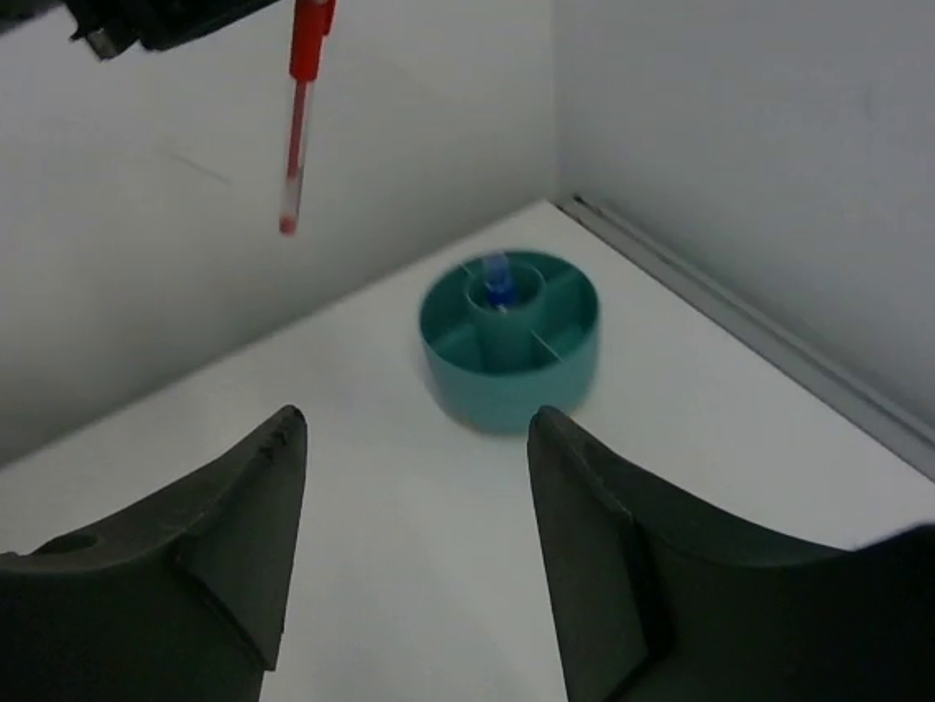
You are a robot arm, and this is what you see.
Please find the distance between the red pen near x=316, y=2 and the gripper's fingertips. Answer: Close to 14.1 cm.
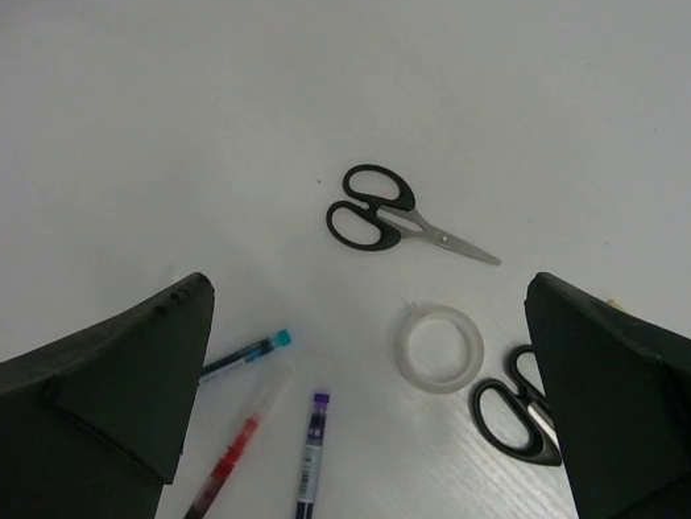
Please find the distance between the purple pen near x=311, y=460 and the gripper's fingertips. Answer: Close to 18.9 cm.
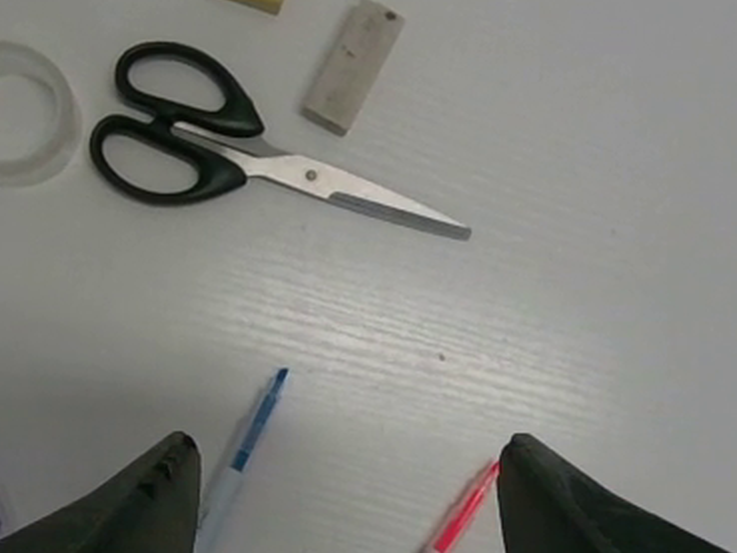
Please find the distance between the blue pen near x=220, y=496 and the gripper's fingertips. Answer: Close to 17.5 cm.
